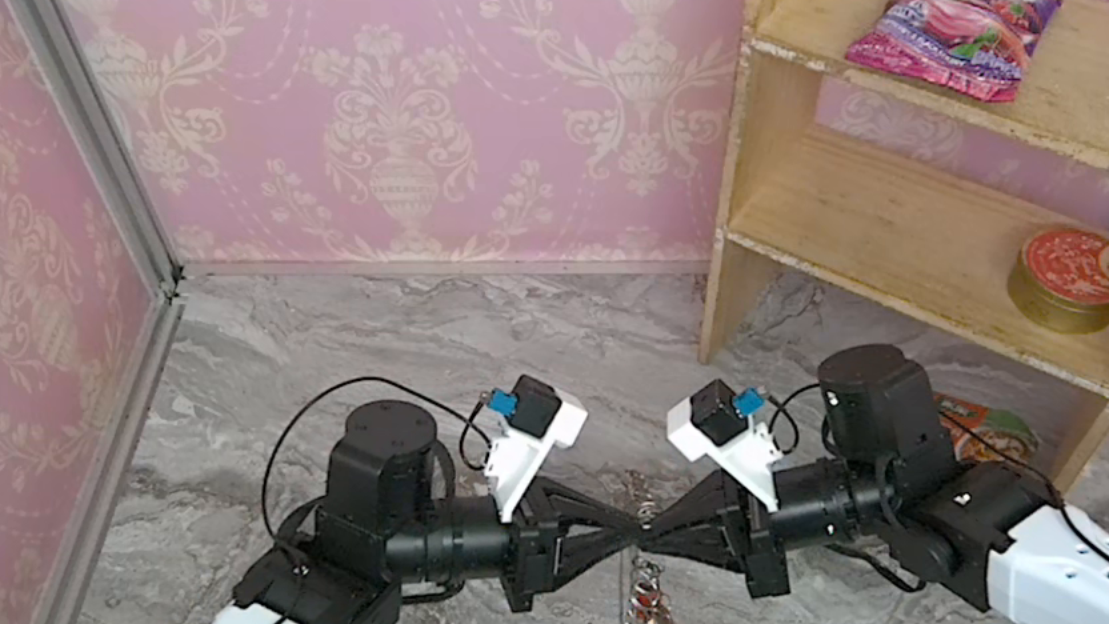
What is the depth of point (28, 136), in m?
0.991
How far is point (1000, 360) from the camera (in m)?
0.883
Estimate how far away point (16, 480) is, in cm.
97.3
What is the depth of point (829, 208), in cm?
99.7
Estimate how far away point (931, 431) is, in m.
0.631
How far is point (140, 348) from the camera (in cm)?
122.0
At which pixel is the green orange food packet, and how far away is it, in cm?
(987, 434), 105.4 cm
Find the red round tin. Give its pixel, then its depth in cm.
(1063, 280), 87.6 cm
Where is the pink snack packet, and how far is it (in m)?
(972, 35), 0.759 m
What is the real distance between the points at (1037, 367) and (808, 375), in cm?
29.8
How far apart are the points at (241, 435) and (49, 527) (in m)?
0.212
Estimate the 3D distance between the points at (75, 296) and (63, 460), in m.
0.178
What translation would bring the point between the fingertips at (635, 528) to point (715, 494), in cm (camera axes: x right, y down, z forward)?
5.4, -3.0, -3.4
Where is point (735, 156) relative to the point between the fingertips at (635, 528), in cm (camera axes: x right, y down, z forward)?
10.2, -31.1, 19.3
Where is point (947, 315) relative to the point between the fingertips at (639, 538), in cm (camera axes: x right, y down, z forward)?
29.0, -17.2, 17.7
